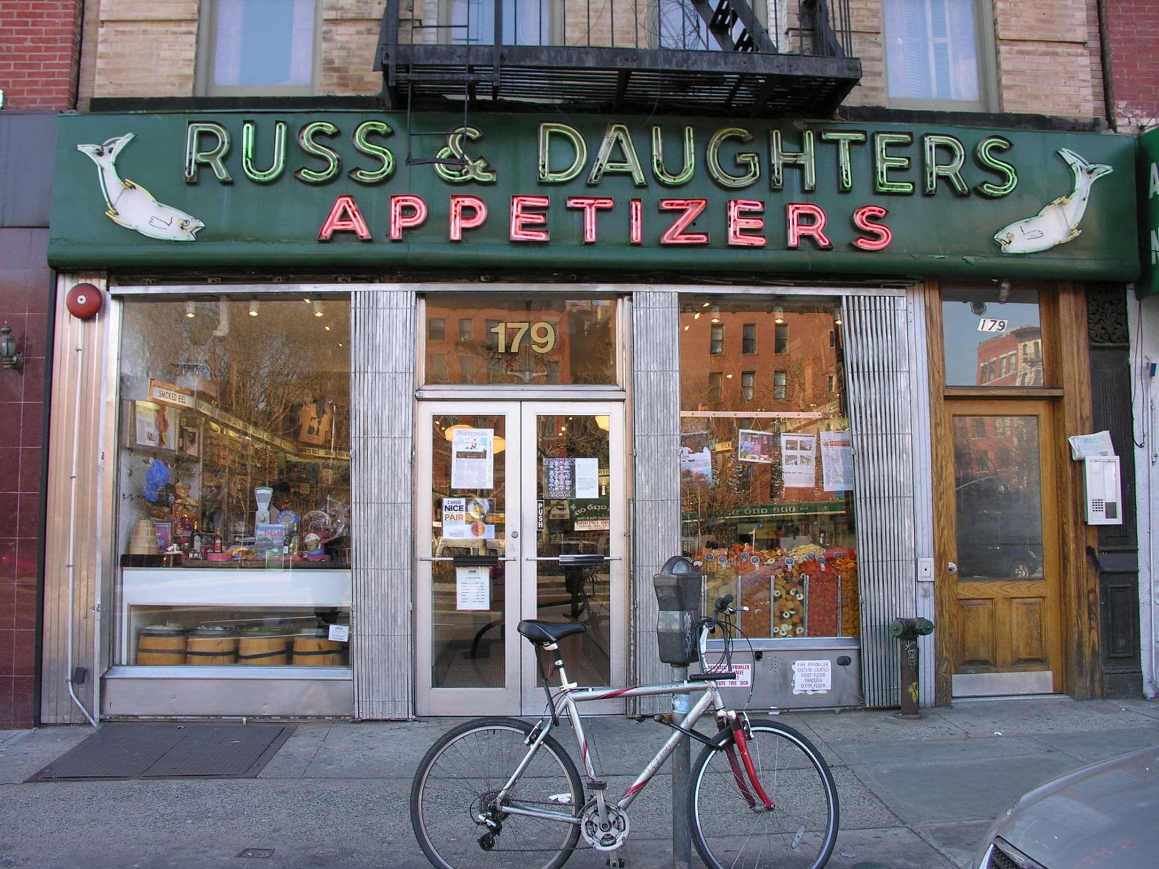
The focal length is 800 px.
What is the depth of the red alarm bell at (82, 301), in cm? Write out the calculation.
Endpoints: (84, 282), (84, 320)
Physical size ≈ 28.7 cm
Apparent size = 320 - 282 = 38 px
Distance = focal length × physical size / apparent size = 800 × 28.7 / 38 = 604.2 cm
